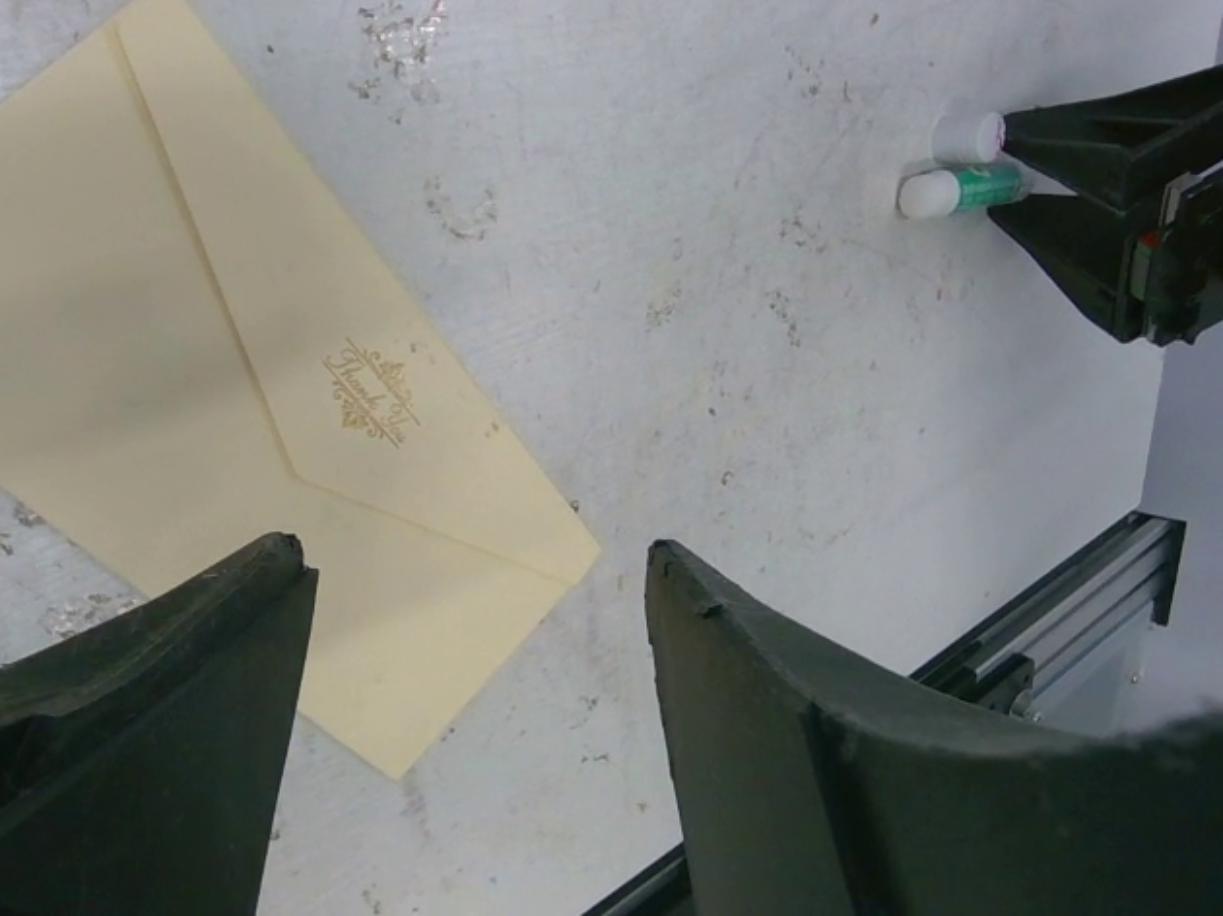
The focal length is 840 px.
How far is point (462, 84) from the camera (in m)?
0.236
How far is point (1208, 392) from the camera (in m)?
0.579
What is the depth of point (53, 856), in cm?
6.8
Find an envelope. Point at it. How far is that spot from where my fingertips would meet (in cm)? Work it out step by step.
Where the fingertips would meet: at (473, 556), depth ≈ 14.9 cm
Envelope: at (115, 299), depth ≈ 20.3 cm
Ahead = object depth - fingertip depth = 20.3 - 14.9 = 5.4 cm
Right of the fingertips ≈ -8.9 cm
Down from the fingertips ≈ -5.6 cm
Distance = √(ahead² + right² + down²) = √(5.4² + (-8.9)² + (-5.6)²) = 11.8 cm
